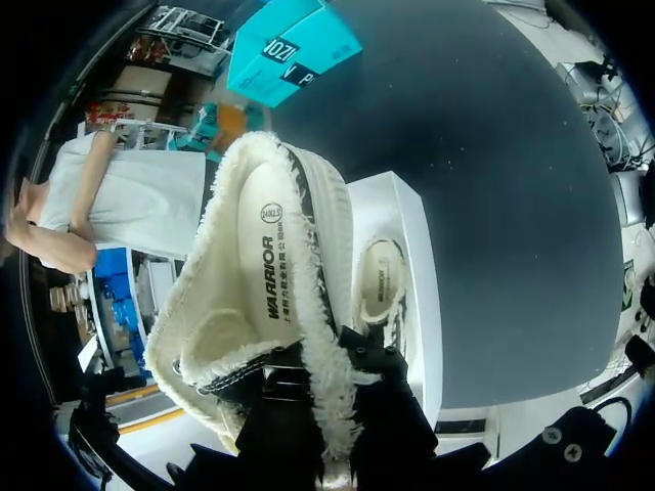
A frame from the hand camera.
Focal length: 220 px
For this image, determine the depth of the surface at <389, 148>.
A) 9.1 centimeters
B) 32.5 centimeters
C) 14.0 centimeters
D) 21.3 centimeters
B
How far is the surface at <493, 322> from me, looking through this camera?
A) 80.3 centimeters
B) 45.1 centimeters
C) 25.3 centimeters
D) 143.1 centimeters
C
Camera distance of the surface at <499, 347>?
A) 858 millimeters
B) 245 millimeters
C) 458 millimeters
B
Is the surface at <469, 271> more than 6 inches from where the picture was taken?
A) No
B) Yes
B
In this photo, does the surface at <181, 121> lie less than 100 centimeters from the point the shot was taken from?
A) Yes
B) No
B
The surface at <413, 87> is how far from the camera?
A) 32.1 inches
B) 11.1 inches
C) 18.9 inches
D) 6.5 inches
B
